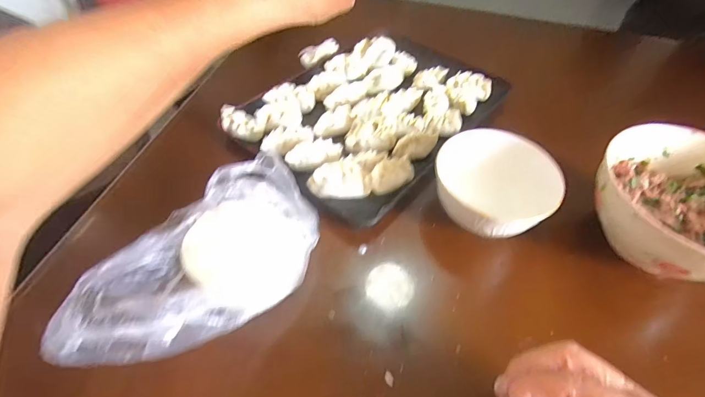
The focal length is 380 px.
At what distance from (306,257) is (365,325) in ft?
0.279

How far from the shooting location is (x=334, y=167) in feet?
1.272

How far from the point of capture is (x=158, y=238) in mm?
304

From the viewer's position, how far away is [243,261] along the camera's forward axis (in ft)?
1.012

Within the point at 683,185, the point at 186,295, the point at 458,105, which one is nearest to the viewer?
the point at 186,295

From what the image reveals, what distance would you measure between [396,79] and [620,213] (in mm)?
305

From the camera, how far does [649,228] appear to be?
0.963ft

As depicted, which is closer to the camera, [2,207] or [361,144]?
[2,207]

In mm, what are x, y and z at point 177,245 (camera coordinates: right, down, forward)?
(-139, 37, 301)

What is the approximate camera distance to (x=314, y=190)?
1.262ft

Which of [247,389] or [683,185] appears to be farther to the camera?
[683,185]

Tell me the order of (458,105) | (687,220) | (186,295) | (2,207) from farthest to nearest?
(458,105)
(687,220)
(186,295)
(2,207)

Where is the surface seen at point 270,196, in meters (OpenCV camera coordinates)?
(-0.072, -0.002, 0.333)

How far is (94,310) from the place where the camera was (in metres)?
0.253

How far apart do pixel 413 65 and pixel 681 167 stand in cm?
32.5

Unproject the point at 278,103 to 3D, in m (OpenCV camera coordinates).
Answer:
(-0.087, -0.112, 0.447)

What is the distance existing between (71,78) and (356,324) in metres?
0.272

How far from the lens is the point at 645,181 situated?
1.149 ft

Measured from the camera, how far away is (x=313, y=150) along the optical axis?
402 millimetres

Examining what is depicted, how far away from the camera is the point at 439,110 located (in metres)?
0.478

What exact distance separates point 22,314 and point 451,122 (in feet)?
1.477

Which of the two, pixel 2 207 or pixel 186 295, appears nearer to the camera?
pixel 2 207

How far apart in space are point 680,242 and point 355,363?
0.873ft
